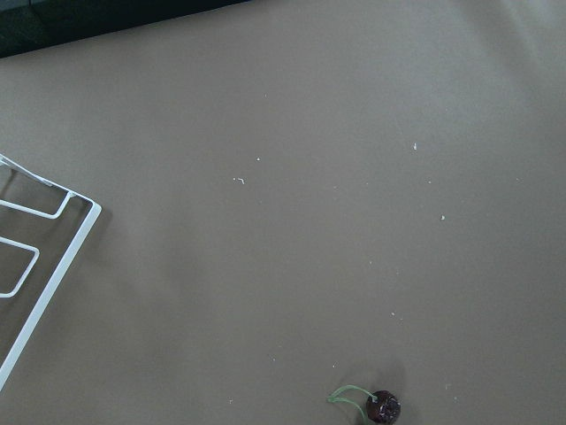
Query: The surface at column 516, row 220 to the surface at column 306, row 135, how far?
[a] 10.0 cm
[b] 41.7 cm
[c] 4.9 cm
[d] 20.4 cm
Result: d
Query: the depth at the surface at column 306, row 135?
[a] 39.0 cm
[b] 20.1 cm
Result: a
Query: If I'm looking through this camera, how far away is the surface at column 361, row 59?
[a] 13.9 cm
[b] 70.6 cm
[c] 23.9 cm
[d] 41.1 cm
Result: d
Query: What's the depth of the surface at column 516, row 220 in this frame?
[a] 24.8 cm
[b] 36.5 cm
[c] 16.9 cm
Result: b
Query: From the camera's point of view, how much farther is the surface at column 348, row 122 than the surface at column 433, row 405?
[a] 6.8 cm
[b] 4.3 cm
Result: a
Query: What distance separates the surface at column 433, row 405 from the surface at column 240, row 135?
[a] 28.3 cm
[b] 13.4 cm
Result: a
